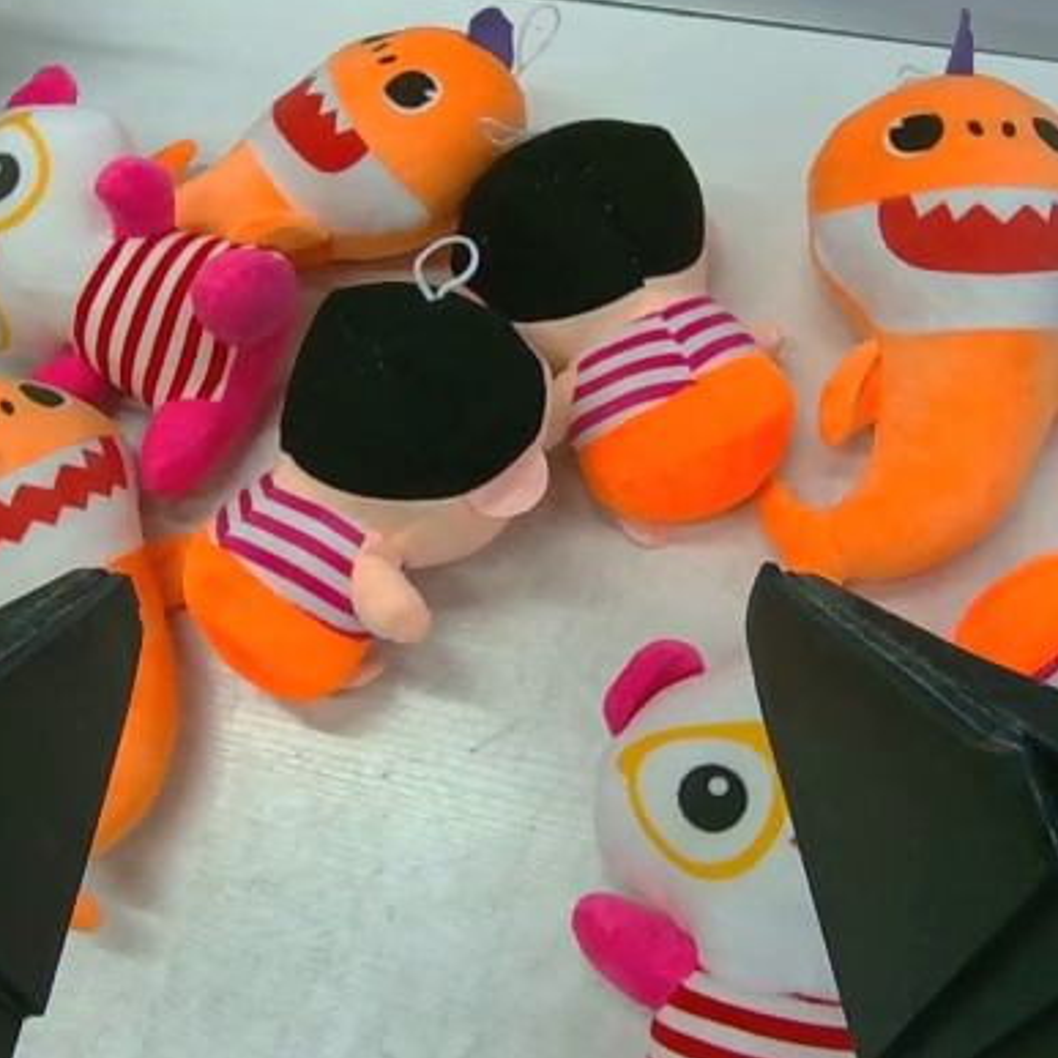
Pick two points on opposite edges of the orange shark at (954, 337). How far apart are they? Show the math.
Real size ≈ 19.6 cm
Edge pixels: (919, 569), (994, 79)
Apparent size = √((994 − 919)² + (569 − 79)²) = 496 px
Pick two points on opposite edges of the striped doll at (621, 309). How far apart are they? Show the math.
Real size ≈ 17.2 cm
Edge pixels: (534, 137), (724, 510)
Apparent size = √((724 − 534)² + (510 − 137)²) = 419 px
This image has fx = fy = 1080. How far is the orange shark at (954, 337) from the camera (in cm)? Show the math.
Depth = focal length × real size ÷ apparent size = 1080 × 19.6 ÷ 496 = 42.7 cm
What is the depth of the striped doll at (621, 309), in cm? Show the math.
Depth = focal length × real size ÷ apparent size = 1080 × 17.2 ÷ 419 = 44.3 cm
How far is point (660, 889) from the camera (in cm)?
33.7
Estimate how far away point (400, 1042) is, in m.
0.383
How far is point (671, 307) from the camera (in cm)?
42.6
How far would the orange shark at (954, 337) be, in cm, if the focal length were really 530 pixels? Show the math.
Depth = focal length × real size ÷ apparent size = 530 × 19.6 ÷ 496 = 20.9 cm
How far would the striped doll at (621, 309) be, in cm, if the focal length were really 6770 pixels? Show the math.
Depth = focal length × real size ÷ apparent size = 6770 × 17.2 ÷ 419 = 277.9 cm
